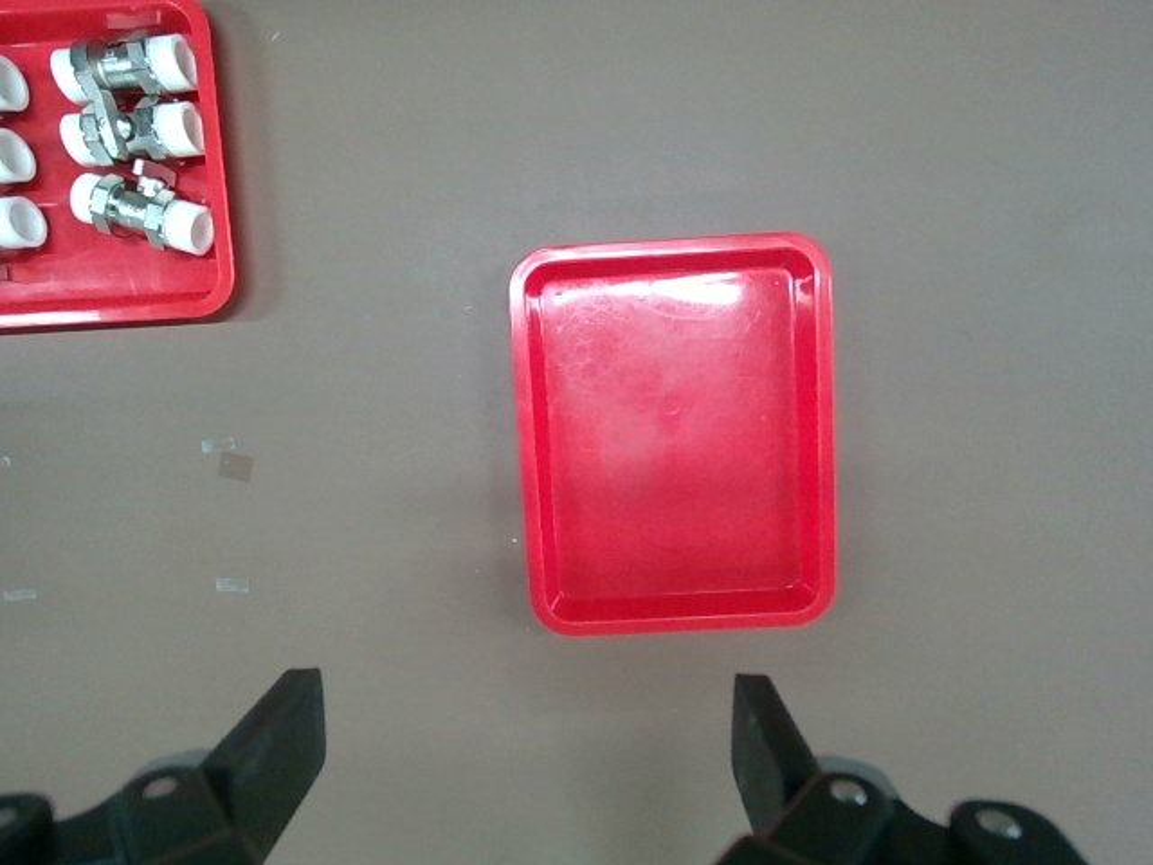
Can the hand, opened 50 centimetres, get around the red tray at column 674, row 359? Yes
